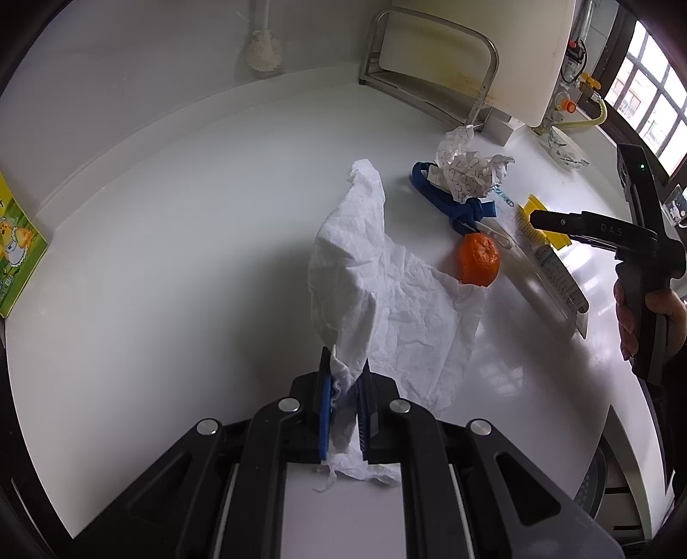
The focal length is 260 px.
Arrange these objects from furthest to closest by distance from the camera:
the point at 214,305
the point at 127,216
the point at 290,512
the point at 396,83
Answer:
1. the point at 396,83
2. the point at 127,216
3. the point at 214,305
4. the point at 290,512

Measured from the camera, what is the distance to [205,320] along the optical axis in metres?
0.15

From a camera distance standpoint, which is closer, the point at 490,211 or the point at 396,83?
the point at 490,211

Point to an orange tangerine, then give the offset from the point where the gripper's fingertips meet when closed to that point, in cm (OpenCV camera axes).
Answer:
(480, 260), offset (9.9, -5.5, 4.1)

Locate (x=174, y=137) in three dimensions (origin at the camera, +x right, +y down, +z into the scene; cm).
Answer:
(-20.8, -18.5, 23.3)

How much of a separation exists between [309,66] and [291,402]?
42.5 centimetres

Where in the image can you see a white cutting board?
(528,61)

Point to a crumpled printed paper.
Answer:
(466, 168)

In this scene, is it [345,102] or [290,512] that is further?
[345,102]

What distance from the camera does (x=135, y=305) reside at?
0.487 feet

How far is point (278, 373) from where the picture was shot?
14.6cm

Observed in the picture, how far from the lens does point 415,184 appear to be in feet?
0.76

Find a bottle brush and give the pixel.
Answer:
[261,47]

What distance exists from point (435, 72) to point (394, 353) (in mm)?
391

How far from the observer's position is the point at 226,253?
0.582 feet

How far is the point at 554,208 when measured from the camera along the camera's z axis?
0.925 feet

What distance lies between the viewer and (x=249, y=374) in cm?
14.3

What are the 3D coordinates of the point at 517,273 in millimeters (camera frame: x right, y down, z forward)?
(162, -14, 208)

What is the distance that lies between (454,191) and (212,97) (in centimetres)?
30.2

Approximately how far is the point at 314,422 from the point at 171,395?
113mm

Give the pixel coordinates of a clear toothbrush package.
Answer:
(549,266)

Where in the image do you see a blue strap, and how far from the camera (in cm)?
[446,202], 21.6 cm

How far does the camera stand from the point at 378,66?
0.34 metres
